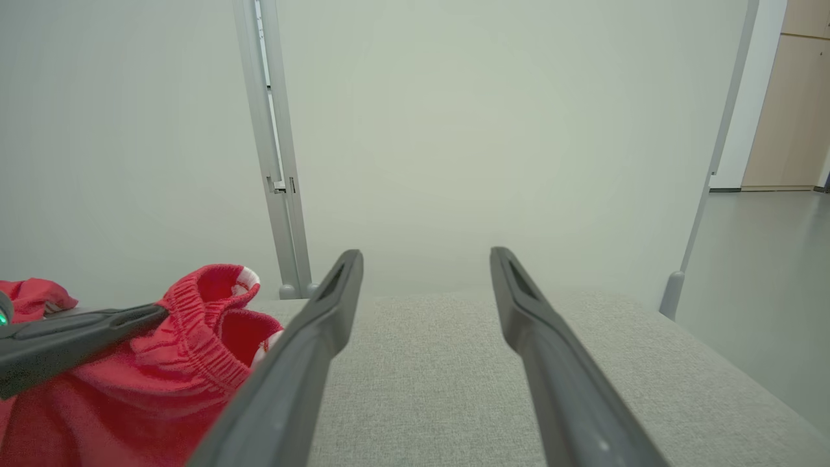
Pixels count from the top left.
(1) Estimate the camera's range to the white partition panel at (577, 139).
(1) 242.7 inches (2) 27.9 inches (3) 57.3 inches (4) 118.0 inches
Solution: 2
